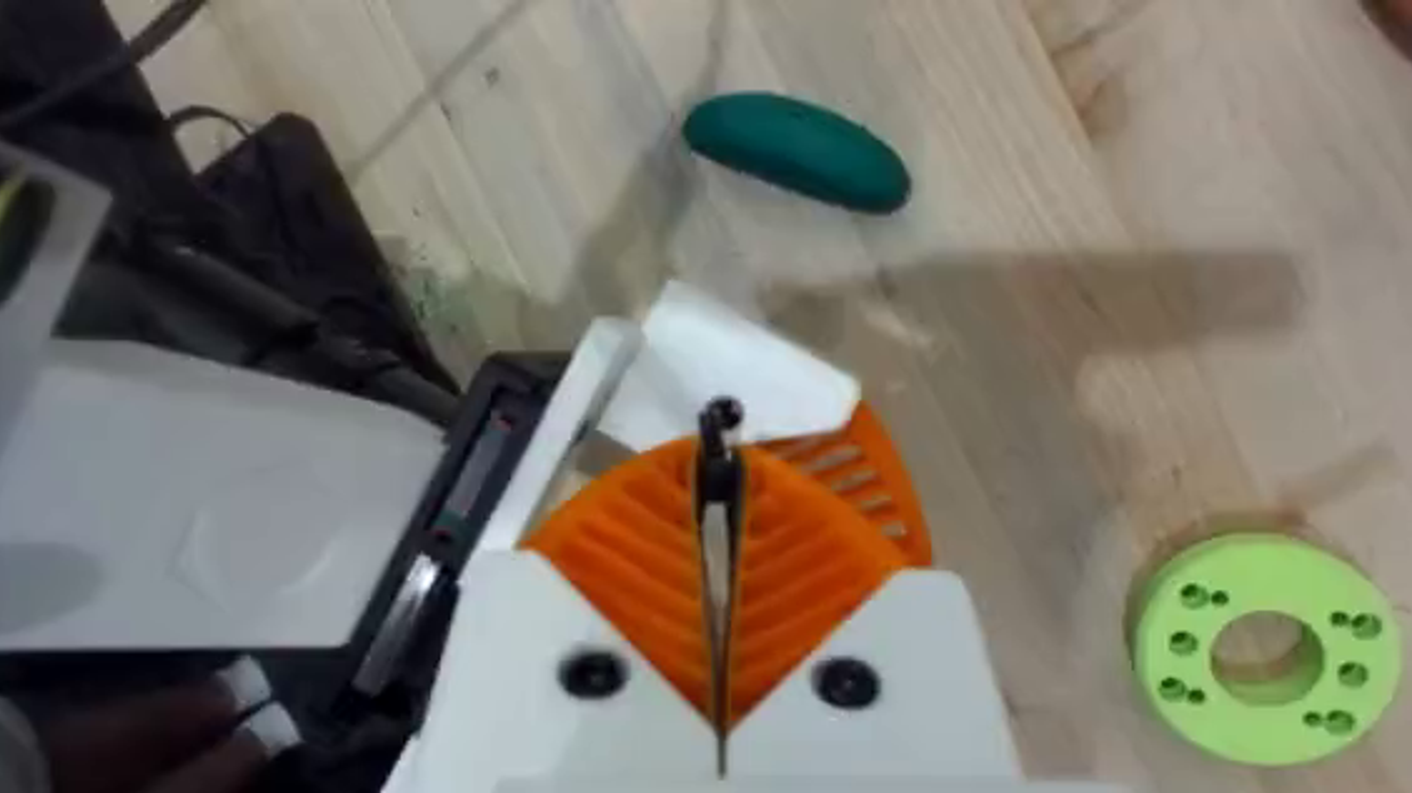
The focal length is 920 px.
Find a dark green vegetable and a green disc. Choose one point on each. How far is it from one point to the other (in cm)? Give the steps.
Dark green vegetable: pixel (772, 136), depth ≈ 34.1 cm
Green disc: pixel (1273, 721), depth ≈ 34.2 cm
Offset in the image plane ≈ 28.8 cm
Depth offset = 34.2 - 34.1 = 0.1 cm
Straight-line distance = √(offset in the image plane² + depth offset²) = √(28.8² + 0.1²) = 28.8 cm
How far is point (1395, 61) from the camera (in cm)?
31.5
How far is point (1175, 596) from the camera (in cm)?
34.1
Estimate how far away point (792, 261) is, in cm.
37.7
